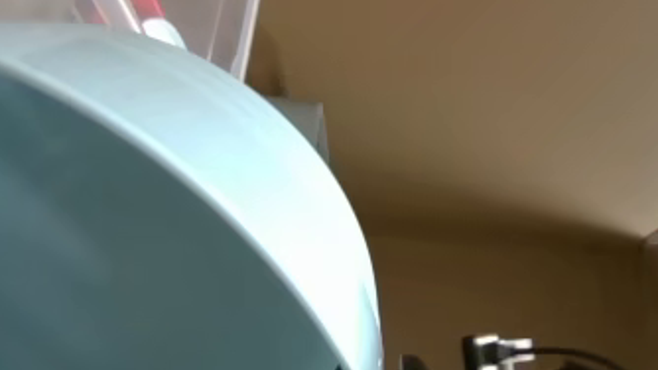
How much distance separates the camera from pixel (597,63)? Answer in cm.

~70.4 cm

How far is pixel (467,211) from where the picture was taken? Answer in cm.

~112.3 cm

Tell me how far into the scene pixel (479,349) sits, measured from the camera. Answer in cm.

~60.2 cm

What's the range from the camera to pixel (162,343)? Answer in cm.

~14.5 cm

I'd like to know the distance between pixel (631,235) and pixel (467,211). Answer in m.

~0.316 m

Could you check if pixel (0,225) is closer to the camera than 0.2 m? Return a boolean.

true

